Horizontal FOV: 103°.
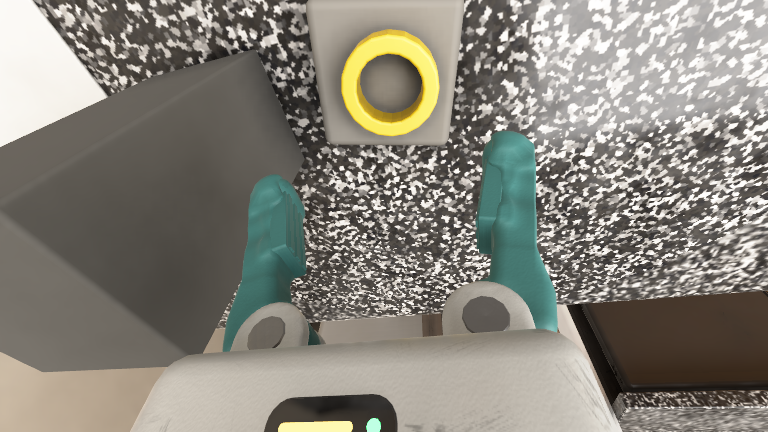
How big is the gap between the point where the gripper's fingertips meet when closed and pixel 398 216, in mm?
185

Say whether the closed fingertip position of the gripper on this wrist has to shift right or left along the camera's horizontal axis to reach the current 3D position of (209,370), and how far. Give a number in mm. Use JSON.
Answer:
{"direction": "left", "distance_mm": 31}

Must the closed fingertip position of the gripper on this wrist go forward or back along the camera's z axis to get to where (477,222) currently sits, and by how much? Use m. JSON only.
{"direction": "back", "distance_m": 0.036}

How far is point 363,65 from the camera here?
0.565ft

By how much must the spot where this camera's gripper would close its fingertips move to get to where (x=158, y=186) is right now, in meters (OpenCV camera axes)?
(-0.094, 0.004, 0.005)

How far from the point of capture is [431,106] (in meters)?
0.184

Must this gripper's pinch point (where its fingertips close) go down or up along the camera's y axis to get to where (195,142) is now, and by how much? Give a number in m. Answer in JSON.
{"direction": "up", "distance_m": 0.020}

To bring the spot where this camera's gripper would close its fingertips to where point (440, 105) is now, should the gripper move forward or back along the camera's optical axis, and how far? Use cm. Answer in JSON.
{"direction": "forward", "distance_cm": 7.9}

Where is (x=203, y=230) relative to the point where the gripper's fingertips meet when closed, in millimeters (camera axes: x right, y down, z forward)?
(-87, 23, 25)

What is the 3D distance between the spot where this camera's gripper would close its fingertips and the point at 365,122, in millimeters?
84

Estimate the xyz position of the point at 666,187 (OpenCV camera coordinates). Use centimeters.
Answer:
(24.4, -2.5, 26.5)

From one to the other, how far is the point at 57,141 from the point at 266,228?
0.100 metres

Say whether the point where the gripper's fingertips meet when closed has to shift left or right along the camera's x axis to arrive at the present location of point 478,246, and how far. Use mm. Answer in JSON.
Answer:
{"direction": "right", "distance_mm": 28}

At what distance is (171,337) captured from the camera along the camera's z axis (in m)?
0.124

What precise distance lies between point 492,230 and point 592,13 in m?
0.194

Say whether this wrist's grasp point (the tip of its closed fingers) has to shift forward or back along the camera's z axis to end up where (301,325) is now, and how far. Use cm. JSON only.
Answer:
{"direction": "back", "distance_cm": 5.0}

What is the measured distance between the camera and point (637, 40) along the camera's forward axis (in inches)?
7.78

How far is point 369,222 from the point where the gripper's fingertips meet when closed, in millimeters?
194

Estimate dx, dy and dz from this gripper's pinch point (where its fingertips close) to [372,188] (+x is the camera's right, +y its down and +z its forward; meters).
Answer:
(-0.011, -0.010, 0.164)

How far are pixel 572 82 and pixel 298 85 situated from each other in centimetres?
19.7
